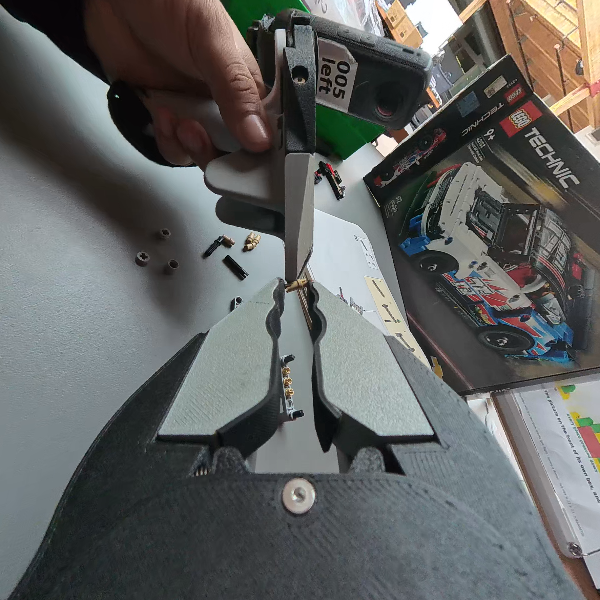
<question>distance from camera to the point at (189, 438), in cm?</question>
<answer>Roughly 6.2 centimetres from the viewpoint.</answer>
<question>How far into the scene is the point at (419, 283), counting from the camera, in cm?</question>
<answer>That's 44.4 centimetres.</answer>
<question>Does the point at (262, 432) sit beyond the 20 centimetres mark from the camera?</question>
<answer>Nope</answer>
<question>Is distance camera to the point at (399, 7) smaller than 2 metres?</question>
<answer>Nope</answer>
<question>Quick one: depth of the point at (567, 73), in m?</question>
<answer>It's about 5.118 metres away.</answer>
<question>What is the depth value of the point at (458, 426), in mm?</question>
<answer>That's 66 millimetres.</answer>
